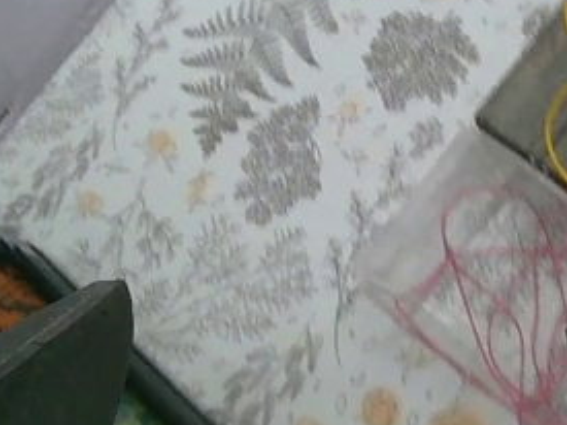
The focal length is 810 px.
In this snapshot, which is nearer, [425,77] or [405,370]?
[405,370]

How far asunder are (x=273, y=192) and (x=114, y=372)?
29.6 centimetres

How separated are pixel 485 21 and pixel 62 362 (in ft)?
1.11

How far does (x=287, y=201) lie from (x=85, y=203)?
13.9 cm

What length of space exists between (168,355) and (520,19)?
253 millimetres

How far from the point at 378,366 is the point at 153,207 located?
0.554 ft

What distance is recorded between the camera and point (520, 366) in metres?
0.35

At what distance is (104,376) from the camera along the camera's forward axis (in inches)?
5.47

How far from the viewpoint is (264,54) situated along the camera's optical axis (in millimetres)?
467

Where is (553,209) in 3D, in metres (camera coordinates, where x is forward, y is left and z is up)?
(0.360, -0.123, 0.001)

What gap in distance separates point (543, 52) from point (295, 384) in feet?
0.64

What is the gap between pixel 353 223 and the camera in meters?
0.41

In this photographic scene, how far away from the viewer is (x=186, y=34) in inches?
19.70

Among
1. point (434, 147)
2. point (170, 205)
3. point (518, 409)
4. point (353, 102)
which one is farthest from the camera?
point (170, 205)

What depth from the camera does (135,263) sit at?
468 millimetres

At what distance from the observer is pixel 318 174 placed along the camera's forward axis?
1.400 feet

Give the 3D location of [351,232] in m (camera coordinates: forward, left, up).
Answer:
(0.408, -0.035, -0.010)

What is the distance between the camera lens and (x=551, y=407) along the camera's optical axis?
1.106ft

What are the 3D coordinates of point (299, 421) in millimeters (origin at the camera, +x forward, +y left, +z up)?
(392, -9, -101)

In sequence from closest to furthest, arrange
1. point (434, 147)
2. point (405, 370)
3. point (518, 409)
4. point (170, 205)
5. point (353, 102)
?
point (518, 409) → point (405, 370) → point (434, 147) → point (353, 102) → point (170, 205)

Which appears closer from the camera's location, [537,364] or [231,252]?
[537,364]

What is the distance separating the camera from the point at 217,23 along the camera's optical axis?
0.49 meters

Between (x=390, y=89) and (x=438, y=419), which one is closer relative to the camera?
(x=438, y=419)
